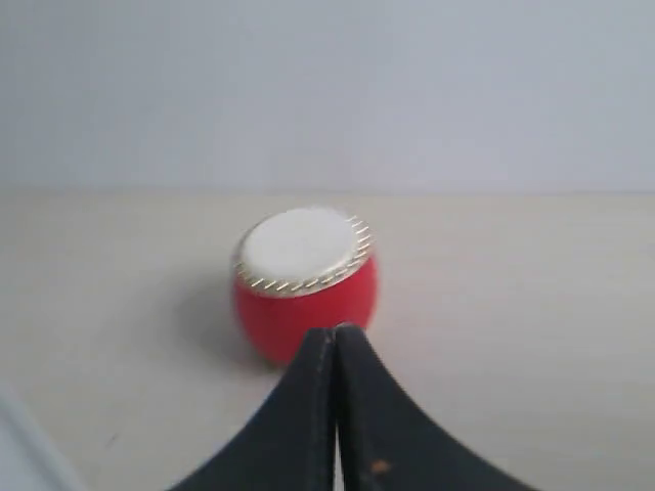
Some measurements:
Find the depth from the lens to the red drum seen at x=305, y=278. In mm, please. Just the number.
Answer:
409
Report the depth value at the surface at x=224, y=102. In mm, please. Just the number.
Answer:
660
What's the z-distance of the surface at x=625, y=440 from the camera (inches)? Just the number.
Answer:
14.6
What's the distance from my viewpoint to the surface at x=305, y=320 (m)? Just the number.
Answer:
0.414
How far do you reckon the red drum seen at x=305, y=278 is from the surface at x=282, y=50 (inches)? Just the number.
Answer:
12.5
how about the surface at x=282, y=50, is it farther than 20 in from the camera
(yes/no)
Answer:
yes
